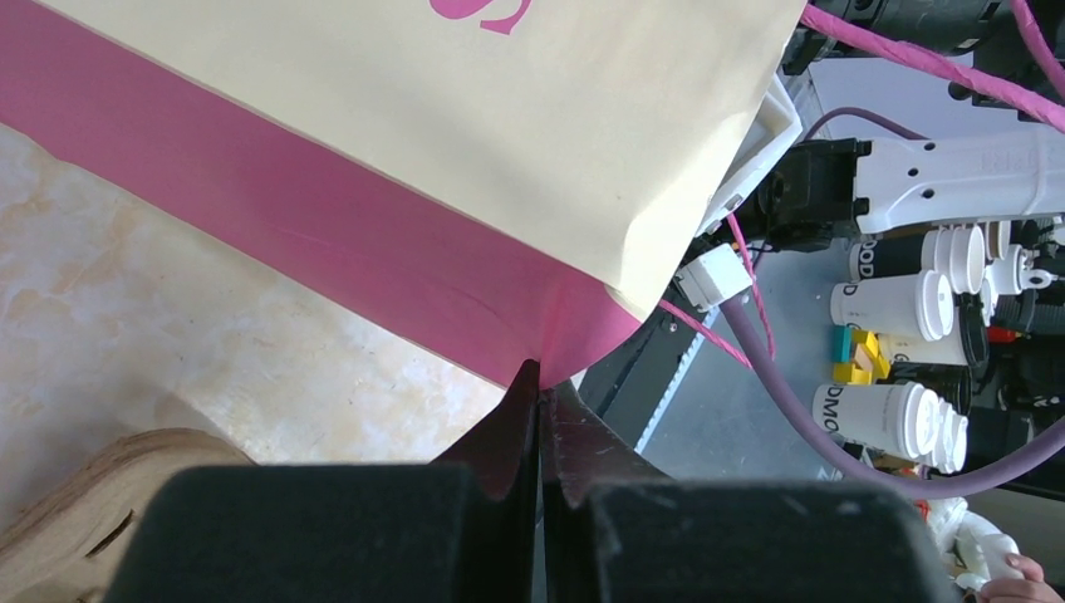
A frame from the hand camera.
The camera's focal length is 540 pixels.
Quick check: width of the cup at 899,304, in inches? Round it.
I'd estimate 3 in.
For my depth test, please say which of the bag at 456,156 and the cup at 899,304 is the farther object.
The cup is further away.
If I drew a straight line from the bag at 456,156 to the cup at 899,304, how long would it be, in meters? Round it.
Somewhere around 0.75 m.
